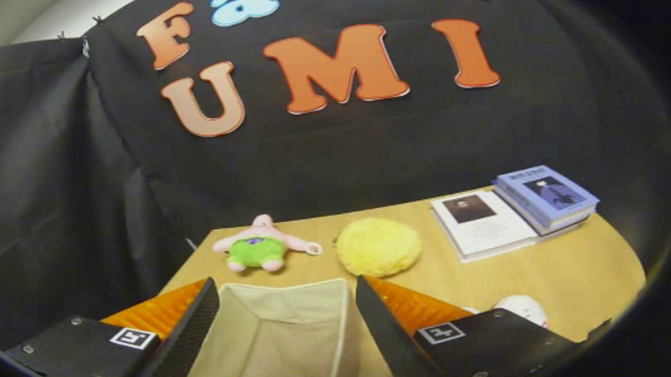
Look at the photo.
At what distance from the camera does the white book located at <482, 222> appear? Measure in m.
0.548 m.

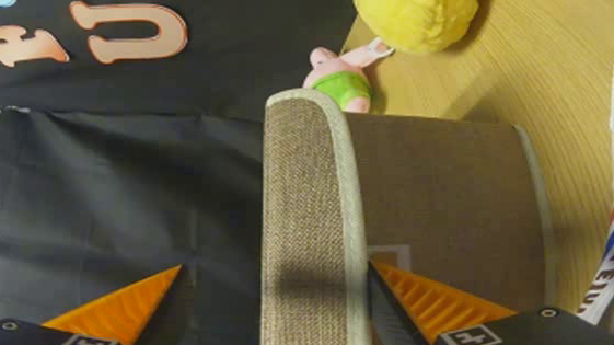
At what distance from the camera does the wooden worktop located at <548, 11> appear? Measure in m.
0.194 m.

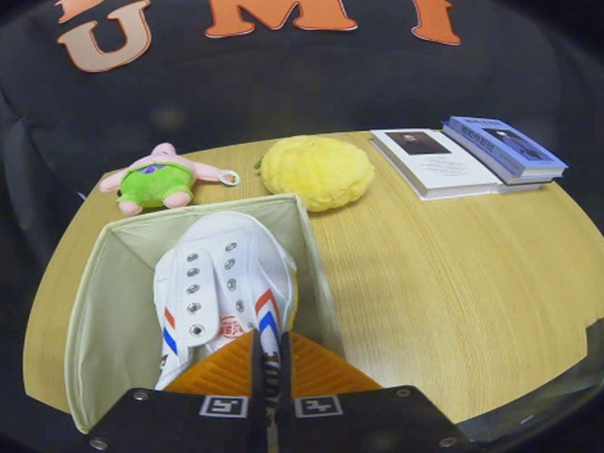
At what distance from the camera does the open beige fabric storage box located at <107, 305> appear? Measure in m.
0.204 m.

